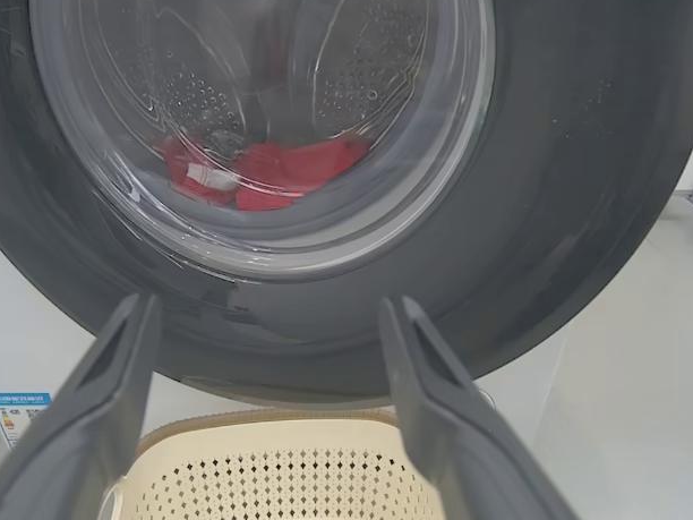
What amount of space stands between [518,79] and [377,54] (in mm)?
109

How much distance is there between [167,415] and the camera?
52.8 cm

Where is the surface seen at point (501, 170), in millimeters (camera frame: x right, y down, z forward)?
(105, -62, 396)

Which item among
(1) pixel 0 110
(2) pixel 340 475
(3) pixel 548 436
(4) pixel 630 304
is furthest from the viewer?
(4) pixel 630 304

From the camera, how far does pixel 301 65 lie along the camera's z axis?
1.440 feet

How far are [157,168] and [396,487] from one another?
362 millimetres

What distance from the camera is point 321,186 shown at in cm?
46.9

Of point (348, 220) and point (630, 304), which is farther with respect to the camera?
point (630, 304)

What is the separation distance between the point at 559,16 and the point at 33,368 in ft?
1.71

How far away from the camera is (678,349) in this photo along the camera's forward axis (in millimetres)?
834

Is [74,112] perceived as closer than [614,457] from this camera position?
Yes

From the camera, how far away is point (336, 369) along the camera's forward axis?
395 mm

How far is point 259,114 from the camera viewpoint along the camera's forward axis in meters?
0.46

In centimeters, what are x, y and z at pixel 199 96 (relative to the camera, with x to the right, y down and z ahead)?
(-12.1, -13.5, 44.5)

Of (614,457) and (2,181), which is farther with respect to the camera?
(614,457)

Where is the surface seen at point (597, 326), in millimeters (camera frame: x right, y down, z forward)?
(368, 99, 864)

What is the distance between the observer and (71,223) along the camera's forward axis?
1.323ft

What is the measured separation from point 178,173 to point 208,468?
0.27m

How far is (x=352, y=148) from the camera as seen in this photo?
1.538 feet

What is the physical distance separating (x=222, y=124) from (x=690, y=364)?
2.370 ft

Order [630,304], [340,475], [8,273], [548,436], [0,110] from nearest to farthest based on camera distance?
1. [0,110]
2. [8,273]
3. [340,475]
4. [548,436]
5. [630,304]

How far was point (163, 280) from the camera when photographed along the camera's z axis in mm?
412

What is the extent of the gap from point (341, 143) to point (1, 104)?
260 mm
